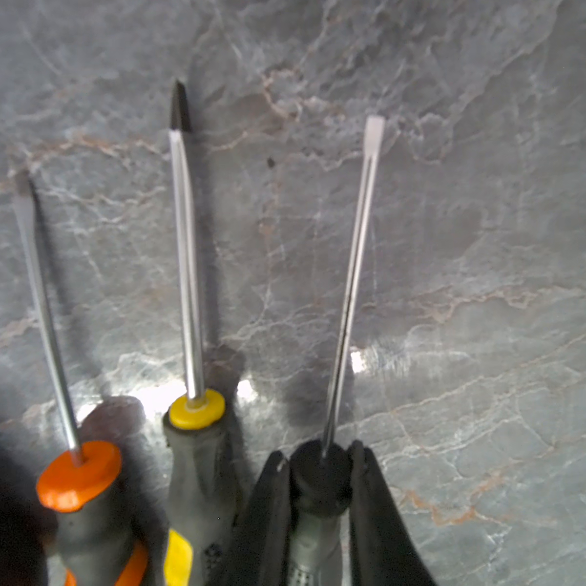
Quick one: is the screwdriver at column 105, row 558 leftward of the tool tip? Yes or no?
Yes.

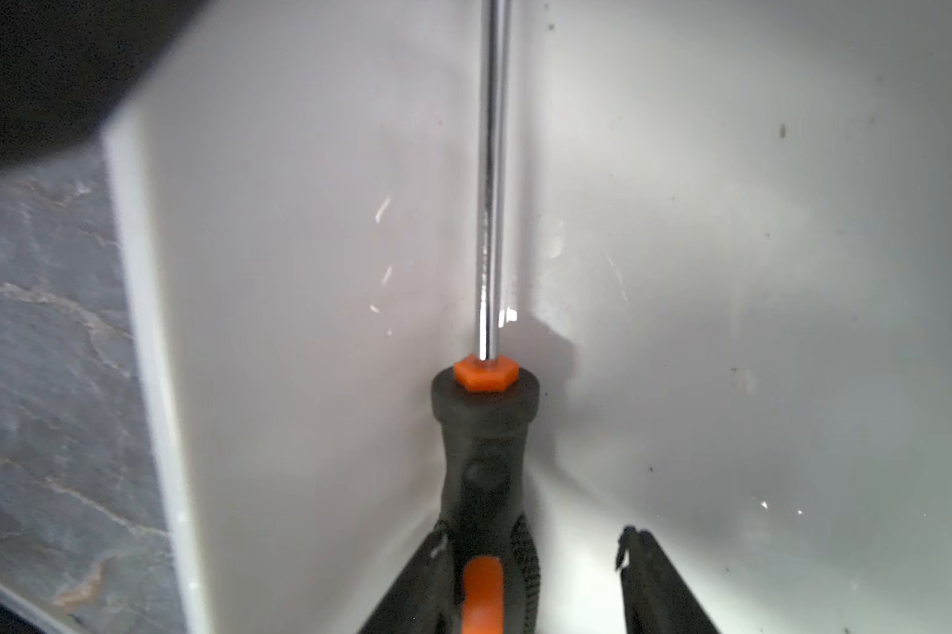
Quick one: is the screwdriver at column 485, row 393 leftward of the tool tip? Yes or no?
Yes.

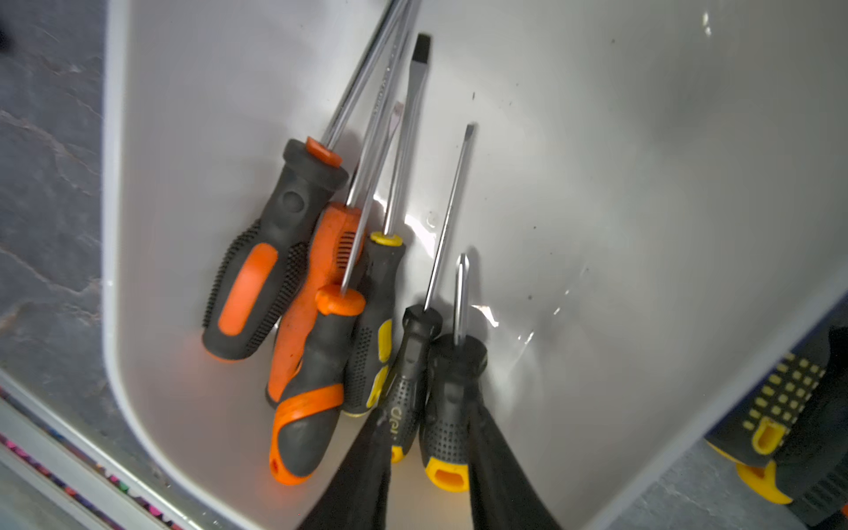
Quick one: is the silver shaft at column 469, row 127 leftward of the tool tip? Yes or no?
No.

